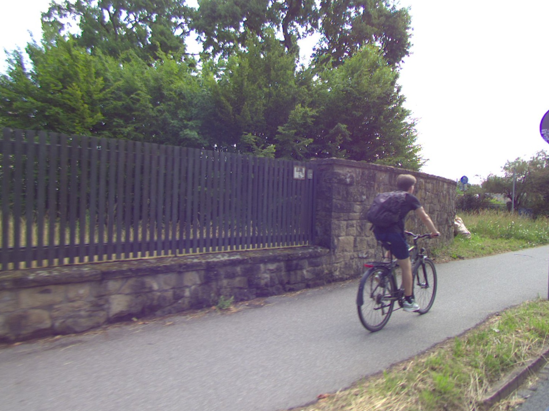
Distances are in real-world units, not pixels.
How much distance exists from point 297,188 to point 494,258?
6316 mm

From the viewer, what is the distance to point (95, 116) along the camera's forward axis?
14.7 metres

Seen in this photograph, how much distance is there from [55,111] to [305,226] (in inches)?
528

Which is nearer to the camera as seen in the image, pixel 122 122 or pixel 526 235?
pixel 526 235

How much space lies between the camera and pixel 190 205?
15.6 feet

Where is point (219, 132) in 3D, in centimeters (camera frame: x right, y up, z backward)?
(-237, 299, -1596)

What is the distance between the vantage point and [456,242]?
11147 mm

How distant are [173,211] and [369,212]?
234cm

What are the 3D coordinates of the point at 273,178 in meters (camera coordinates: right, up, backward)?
(-0.01, 0.39, -5.69)

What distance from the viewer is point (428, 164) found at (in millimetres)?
21766

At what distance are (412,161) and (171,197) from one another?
16.1m

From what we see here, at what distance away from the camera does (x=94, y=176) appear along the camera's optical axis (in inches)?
156

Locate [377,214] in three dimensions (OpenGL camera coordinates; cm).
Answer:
(114, -9, -414)

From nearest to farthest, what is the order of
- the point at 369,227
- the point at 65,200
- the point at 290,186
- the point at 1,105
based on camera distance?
the point at 65,200, the point at 369,227, the point at 290,186, the point at 1,105

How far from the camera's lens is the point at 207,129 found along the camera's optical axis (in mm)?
15711

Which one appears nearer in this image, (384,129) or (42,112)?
(42,112)

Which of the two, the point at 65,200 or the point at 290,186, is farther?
the point at 290,186

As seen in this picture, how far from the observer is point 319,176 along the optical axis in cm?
623

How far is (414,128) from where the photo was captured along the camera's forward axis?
17281mm

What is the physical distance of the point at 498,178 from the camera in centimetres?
2497

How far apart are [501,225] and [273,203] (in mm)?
12135

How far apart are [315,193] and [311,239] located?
74cm

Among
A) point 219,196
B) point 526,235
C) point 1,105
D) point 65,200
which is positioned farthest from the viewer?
point 1,105
